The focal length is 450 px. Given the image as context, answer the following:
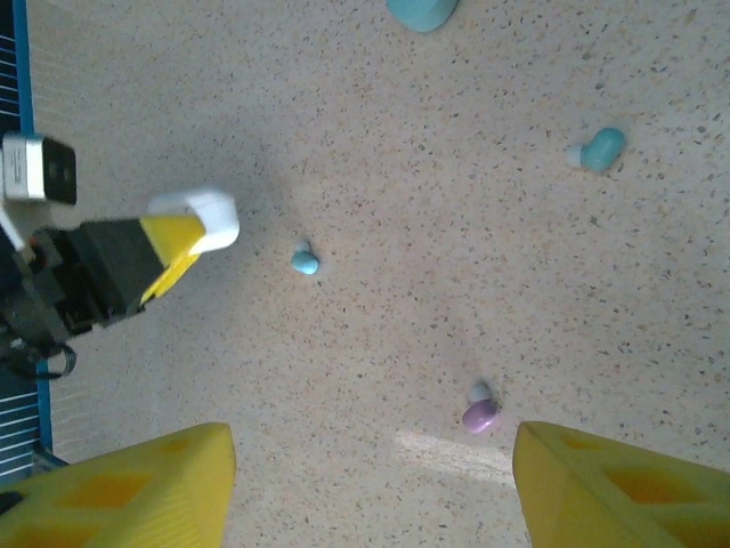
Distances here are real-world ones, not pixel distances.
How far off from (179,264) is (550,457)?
0.280 meters

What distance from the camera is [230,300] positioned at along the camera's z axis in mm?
397

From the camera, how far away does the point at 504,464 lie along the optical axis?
262 millimetres

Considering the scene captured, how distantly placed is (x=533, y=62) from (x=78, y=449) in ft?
2.281

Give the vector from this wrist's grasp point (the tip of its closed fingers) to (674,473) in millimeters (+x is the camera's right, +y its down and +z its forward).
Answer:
(46, -5, -26)

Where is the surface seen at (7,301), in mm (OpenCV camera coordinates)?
(-198, 13, 244)

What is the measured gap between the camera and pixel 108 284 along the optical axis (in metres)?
0.273

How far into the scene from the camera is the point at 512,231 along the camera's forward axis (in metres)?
0.253

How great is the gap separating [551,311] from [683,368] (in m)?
0.065

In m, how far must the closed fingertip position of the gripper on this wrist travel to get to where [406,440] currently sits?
0.221

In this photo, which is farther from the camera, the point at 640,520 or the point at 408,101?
the point at 408,101

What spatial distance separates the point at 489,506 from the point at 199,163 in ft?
1.203

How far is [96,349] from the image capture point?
55.4 centimetres

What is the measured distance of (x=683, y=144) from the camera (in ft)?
0.674

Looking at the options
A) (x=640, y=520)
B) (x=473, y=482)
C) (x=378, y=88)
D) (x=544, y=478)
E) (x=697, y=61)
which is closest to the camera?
(x=640, y=520)

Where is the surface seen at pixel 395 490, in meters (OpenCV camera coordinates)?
(0.020, 0.146, 0.307)

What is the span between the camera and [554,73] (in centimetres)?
23.6

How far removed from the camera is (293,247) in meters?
0.351

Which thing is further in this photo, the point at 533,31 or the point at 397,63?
the point at 397,63

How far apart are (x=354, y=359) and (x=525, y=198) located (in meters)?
0.160

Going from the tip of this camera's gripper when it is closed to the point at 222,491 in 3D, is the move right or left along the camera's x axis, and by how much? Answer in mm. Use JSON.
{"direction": "left", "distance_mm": 30}

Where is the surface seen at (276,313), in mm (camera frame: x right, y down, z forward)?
(-73, 28, 365)

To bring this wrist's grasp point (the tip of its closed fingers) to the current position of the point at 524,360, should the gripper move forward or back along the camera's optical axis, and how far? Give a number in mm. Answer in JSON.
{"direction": "forward", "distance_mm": 160}

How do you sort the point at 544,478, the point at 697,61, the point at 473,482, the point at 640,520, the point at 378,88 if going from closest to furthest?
the point at 640,520 → the point at 544,478 → the point at 697,61 → the point at 473,482 → the point at 378,88

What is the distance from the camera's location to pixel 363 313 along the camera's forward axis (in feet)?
1.034

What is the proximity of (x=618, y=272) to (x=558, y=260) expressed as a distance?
30mm

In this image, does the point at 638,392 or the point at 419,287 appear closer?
the point at 638,392
